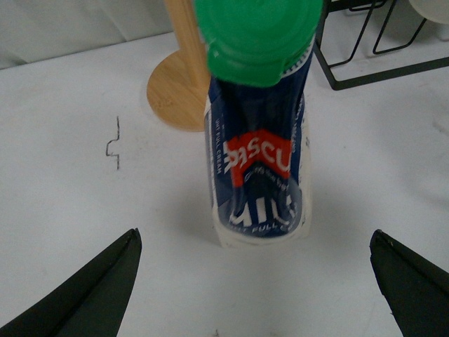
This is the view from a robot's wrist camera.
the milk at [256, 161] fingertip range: 2.6 centimetres.
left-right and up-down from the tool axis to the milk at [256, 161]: Right 0.2 centimetres and up 2.5 centimetres.
